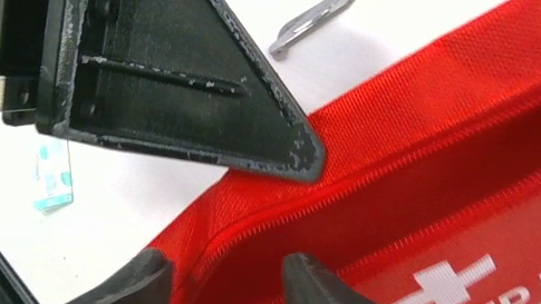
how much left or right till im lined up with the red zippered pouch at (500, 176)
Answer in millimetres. right: 80 millimetres
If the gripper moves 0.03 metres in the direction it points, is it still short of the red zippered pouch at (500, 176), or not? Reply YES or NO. NO
